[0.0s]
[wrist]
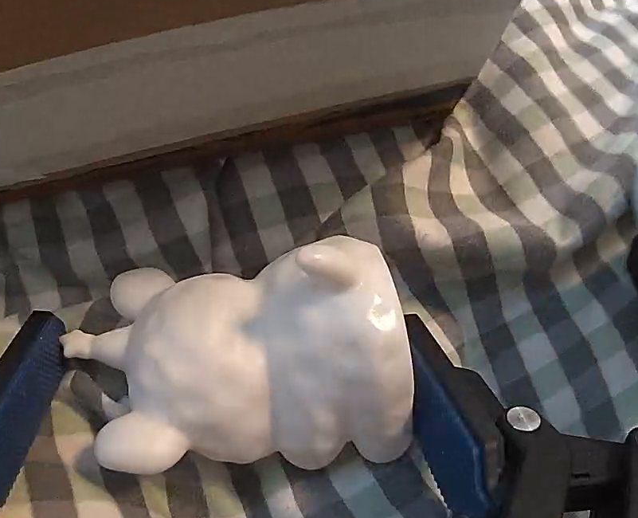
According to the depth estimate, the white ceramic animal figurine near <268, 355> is 97 millimetres from the camera.
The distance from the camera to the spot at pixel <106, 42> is 79 millimetres.
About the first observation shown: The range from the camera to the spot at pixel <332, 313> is 95 millimetres.
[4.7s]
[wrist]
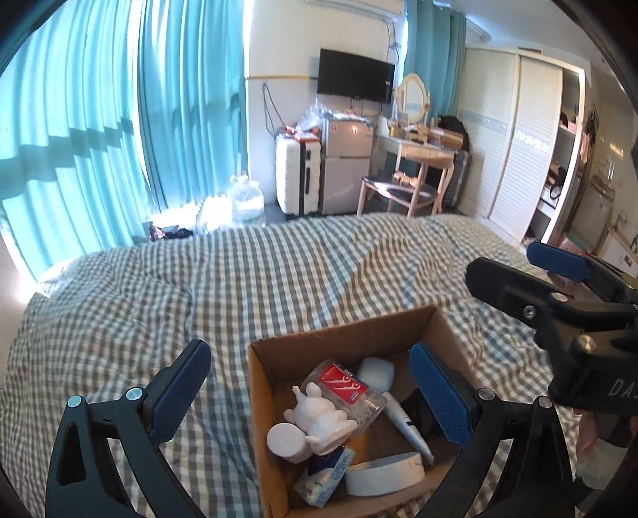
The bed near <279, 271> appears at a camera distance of 444 millimetres.
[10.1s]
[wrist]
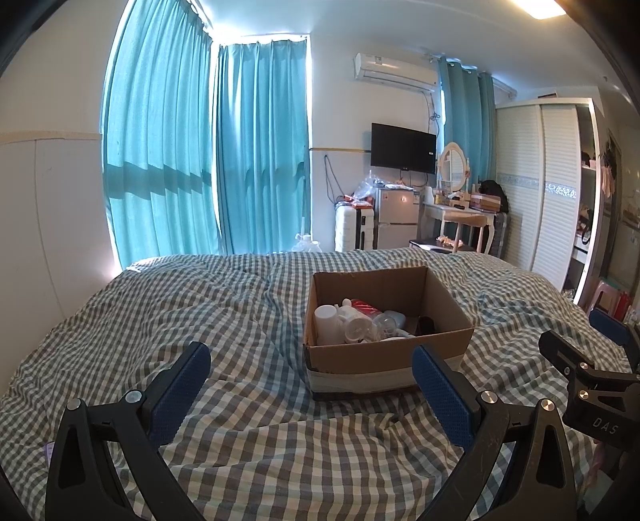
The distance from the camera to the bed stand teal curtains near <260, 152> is 2141 millimetres.
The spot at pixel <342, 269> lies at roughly 663 millimetres from the camera.
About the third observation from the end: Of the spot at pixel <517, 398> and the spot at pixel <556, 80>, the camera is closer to the spot at pixel <517, 398>.
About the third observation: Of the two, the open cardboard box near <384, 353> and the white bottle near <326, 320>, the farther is the white bottle.
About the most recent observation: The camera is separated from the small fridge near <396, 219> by 2028 millimetres.
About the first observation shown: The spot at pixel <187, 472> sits 109 millimetres from the camera.
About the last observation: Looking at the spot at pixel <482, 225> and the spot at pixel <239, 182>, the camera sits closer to the spot at pixel <482, 225>.
